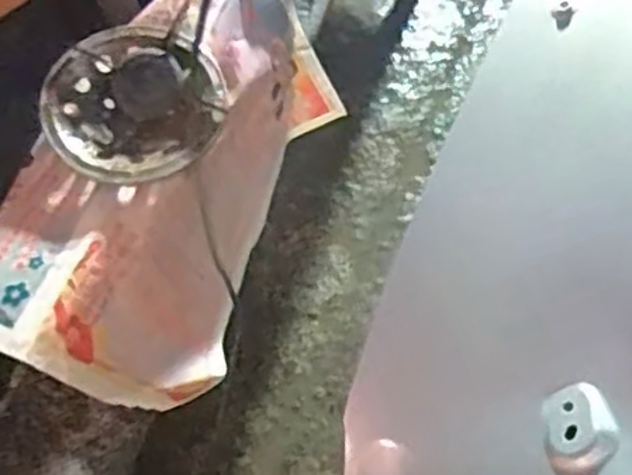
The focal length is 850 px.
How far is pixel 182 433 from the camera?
1.497 metres

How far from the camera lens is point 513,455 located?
0.602 metres

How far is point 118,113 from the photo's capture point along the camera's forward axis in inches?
39.71

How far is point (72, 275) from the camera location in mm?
917

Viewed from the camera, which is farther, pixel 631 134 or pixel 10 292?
pixel 10 292

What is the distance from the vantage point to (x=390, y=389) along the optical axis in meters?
0.676

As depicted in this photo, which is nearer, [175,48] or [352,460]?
[352,460]

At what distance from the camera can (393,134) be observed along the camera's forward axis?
67.94 inches

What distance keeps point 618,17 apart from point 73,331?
62.7 cm

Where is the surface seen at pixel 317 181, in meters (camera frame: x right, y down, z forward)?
(0.003, -0.110, 1.659)

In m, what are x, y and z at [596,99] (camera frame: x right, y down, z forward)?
(0.232, -0.114, 0.690)

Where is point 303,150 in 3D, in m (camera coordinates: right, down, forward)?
(-0.024, -0.172, 1.667)

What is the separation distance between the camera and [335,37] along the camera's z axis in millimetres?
1808

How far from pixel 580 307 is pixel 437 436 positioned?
5.70 inches

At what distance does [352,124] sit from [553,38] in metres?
0.985

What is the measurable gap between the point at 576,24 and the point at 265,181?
0.580 metres

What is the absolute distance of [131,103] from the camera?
1.011 metres

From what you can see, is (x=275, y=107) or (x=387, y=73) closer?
(x=275, y=107)

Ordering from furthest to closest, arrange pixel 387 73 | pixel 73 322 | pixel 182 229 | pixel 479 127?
pixel 387 73, pixel 182 229, pixel 73 322, pixel 479 127

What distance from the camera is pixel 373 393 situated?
2.235ft

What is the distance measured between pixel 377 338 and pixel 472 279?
3.65 inches

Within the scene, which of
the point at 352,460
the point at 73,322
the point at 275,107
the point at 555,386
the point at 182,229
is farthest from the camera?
the point at 275,107

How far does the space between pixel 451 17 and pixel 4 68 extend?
93.3 cm
